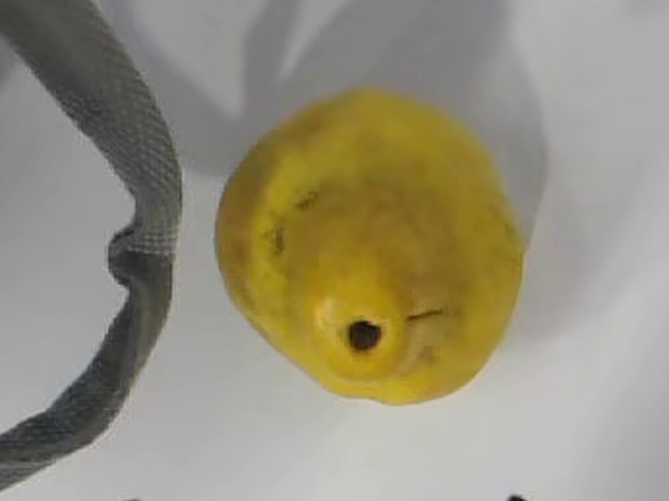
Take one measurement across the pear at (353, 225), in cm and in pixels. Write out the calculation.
Physical span ≈ 7.3 cm
Edges: (254, 147), (502, 342)
Span in pixels = √((502 − 254)² + (342 − 147)²) = 315 px
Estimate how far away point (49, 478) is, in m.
0.288
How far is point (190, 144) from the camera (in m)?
0.272
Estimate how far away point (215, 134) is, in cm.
27.0
